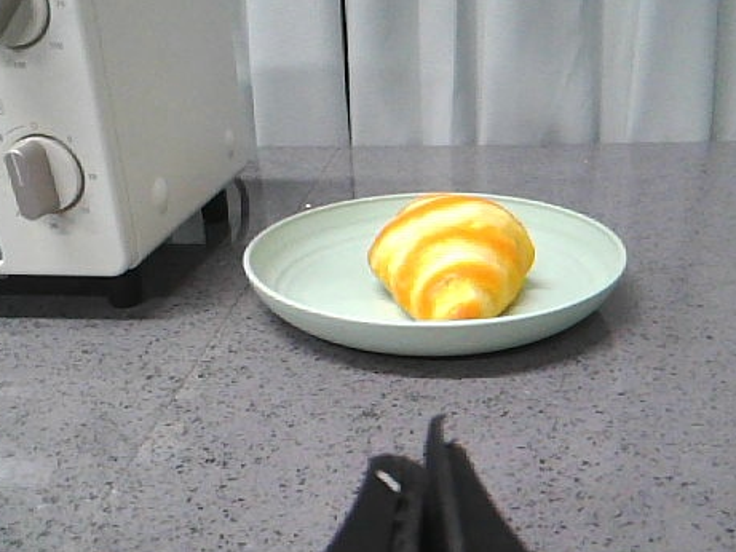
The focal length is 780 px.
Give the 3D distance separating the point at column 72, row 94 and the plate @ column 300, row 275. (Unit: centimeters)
About 15 centimeters, straight-line.
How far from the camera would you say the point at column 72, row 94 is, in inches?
The camera is 14 inches from the point at column 72, row 94.
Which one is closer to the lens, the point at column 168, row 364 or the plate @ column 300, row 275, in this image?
Looks like the point at column 168, row 364.
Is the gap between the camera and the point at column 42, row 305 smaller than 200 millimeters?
no
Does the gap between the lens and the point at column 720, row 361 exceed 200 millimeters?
yes
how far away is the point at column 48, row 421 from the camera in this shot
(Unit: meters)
Looks like 0.32 meters.
